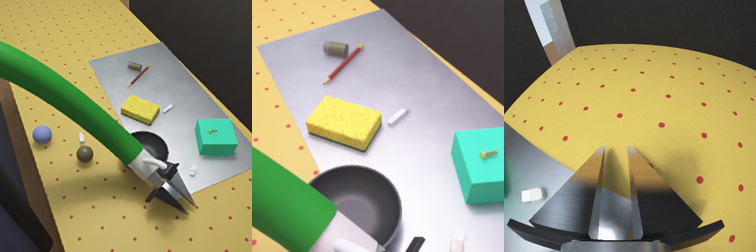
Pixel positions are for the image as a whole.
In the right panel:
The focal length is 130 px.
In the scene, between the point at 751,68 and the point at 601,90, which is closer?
the point at 601,90

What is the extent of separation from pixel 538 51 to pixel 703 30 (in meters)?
0.666

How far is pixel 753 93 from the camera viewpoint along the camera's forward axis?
20.0cm

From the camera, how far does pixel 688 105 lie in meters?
0.191

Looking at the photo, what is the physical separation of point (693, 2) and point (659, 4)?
0.091m

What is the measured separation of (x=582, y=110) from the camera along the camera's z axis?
0.202 meters

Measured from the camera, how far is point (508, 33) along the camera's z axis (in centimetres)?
28.1

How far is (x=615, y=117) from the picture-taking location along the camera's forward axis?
0.187 meters

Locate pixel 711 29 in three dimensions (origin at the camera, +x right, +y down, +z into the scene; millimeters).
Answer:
(222, -249, 244)

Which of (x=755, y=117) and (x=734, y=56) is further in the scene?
(x=734, y=56)

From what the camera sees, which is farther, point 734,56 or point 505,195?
point 734,56

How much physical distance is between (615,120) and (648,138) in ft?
0.171

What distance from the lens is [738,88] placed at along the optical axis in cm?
21.0

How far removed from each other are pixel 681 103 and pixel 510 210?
29.2 cm

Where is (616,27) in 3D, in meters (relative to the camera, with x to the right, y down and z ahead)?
(-0.033, -0.298, 0.333)

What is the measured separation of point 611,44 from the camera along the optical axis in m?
0.385

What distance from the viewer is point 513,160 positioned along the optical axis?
149mm
